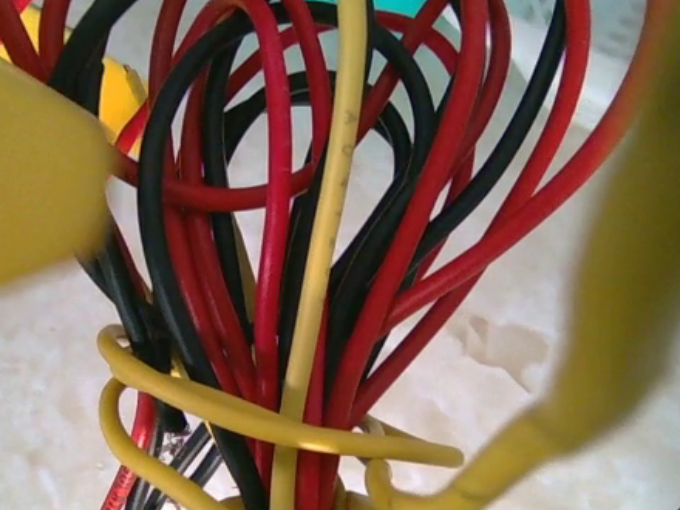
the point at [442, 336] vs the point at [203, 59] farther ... point at [442, 336]
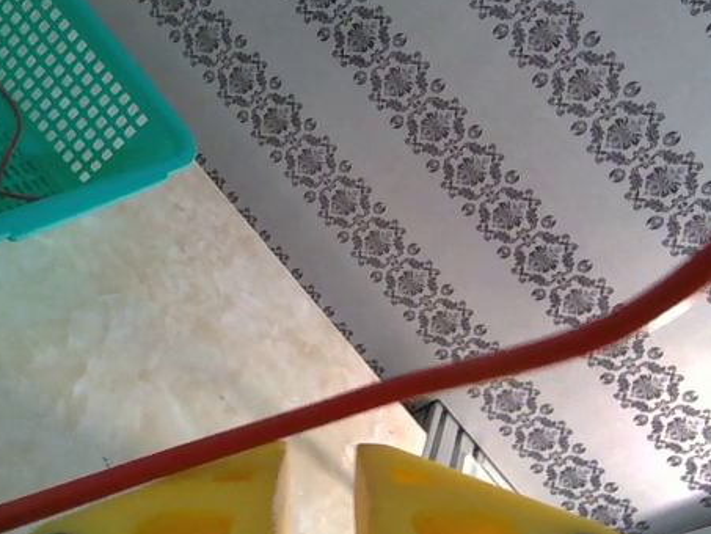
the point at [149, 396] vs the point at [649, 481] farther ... point at [649, 481]
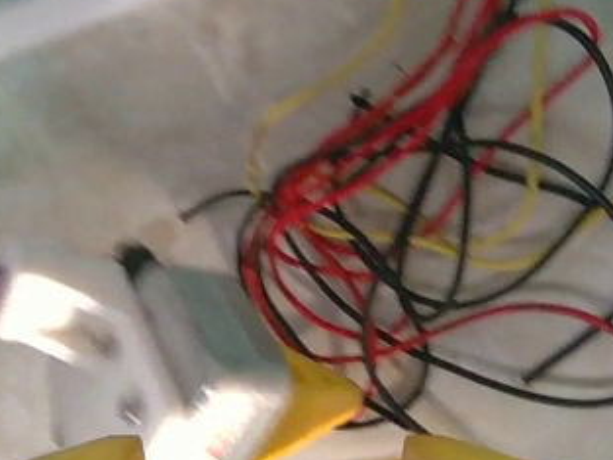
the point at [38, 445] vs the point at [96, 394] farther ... point at [38, 445]
